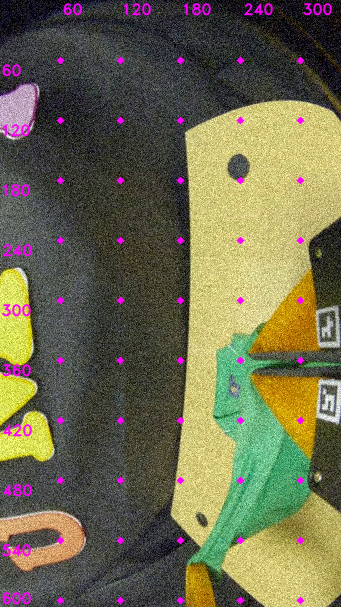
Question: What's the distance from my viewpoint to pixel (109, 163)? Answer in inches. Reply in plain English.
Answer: 14.1 inches, roughly.

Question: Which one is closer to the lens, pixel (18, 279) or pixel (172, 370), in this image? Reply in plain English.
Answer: Pixel (18, 279) is closer to the camera.

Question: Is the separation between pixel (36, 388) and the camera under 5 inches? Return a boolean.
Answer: false

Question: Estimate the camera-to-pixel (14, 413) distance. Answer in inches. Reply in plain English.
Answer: It's 11.5 inches away.

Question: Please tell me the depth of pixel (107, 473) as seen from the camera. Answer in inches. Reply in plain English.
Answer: Pixel (107, 473) sits about 16.4 inches away.

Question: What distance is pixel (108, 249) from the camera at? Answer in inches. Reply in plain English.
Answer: Estimated at 14.9 inches.

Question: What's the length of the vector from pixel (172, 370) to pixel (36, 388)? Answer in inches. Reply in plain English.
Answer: My estimate is 12.5 inches.

